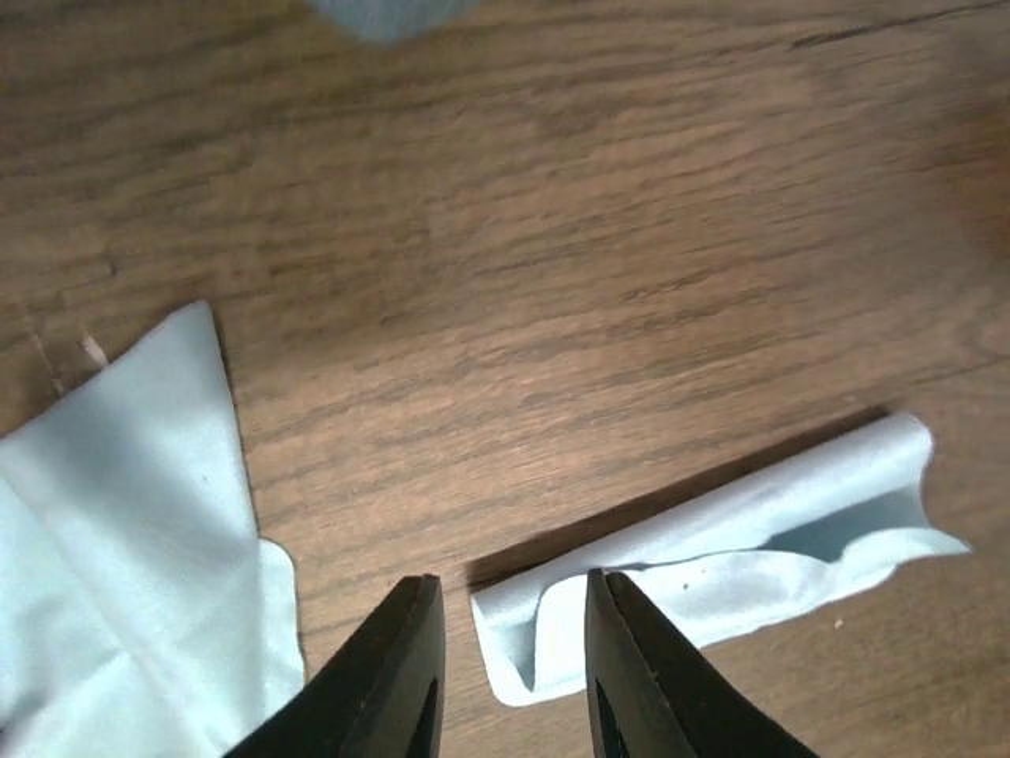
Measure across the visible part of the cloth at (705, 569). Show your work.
Real span ≈ 14.4 cm
Edge pixels: (483, 656), (919, 487)
Span in the image = √((919 - 483)² + (656 - 487)²) = 468 px
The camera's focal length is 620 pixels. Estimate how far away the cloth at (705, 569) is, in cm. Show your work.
Distance from the camera = focal length · real span / span in the image = 620 · 14.4 / 468 = 19.1 cm
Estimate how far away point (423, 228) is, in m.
0.151
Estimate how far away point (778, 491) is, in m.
0.176
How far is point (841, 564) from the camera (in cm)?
17.6
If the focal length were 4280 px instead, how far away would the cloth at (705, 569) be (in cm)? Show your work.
Distance from the camera = focal length · real span / span in the image = 4280 · 14.4 / 468 = 131.7 cm
